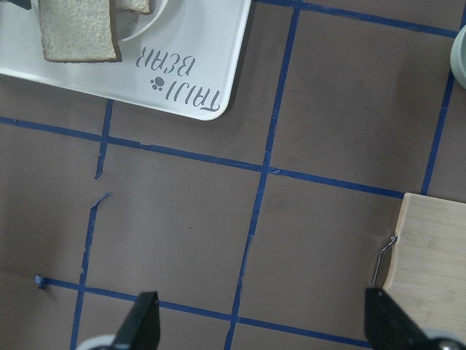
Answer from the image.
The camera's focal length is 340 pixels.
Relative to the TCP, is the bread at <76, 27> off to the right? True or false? false
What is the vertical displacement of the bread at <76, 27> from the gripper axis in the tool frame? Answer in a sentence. Aligning the fingers with the bread at <76, 27>, as seen in the wrist camera, takes a vertical move of 22.8 centimetres up.
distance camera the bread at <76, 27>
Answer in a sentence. The estimated depth of the bread at <76, 27> from the camera is 45.0 centimetres.
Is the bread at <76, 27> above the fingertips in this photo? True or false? True.
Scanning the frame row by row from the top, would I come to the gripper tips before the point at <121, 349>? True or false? True.
